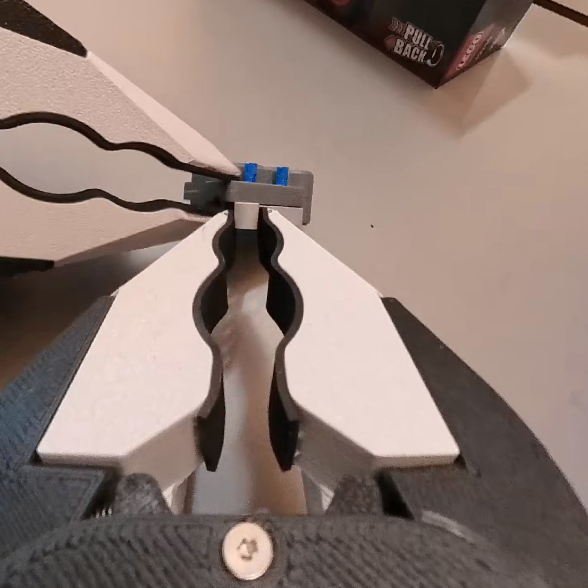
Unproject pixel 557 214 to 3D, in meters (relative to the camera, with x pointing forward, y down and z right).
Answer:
(0.250, -0.046, 0.142)

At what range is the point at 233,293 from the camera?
0.615 ft

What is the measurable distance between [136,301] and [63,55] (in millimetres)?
80

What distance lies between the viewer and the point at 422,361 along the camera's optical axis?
3.30 inches

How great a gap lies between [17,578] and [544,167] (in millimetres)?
302

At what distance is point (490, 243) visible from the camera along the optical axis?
231 mm

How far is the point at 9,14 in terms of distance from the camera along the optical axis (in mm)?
101

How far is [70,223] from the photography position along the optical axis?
0.406ft

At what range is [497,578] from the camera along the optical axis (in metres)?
0.054

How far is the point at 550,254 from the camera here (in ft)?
0.771

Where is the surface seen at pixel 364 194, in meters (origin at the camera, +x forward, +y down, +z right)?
(0.229, -0.055, 0.036)

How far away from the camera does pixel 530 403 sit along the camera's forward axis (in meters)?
0.195

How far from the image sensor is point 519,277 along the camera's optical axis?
224mm

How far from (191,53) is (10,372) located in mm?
214

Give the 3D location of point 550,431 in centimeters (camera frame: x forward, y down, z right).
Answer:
(19.0, 5.3, 10.0)
